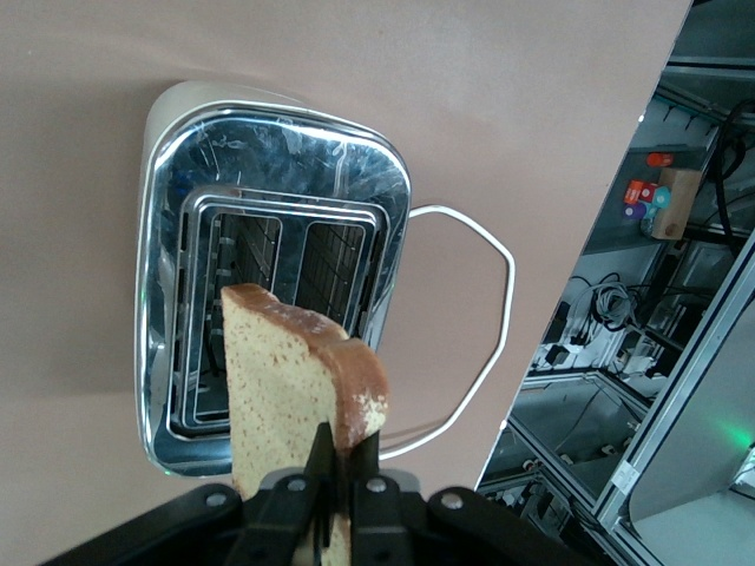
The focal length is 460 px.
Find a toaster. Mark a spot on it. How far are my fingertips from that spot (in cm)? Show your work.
Where the fingertips would meet: pixel (350, 451), depth ≈ 16.4 cm
Toaster: pixel (274, 193), depth ≈ 24.5 cm
Forward = object depth - fingertip depth = 24.5 - 16.4 = 8.1 cm
Right of the fingertips ≈ -4.6 cm
Down from the fingertips ≈ -10.9 cm
Total distance = √(forward² + right² + down²) = √(8.1² + (-4.6)² + (-10.9)²) = 14.3 cm
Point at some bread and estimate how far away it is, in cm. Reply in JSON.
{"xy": [300, 376], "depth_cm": 16.2}
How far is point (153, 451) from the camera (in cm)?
29.0
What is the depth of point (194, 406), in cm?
28.7
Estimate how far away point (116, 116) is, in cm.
34.8
